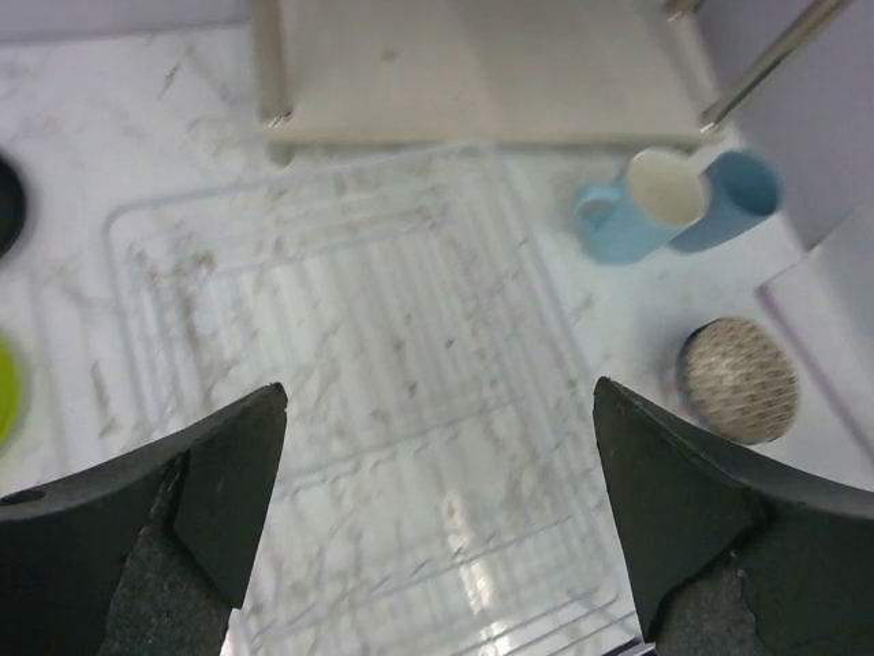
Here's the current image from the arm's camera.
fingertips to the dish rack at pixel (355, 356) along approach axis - 21.3 centimeters.
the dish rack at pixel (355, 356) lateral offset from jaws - Left 7.9 centimeters.
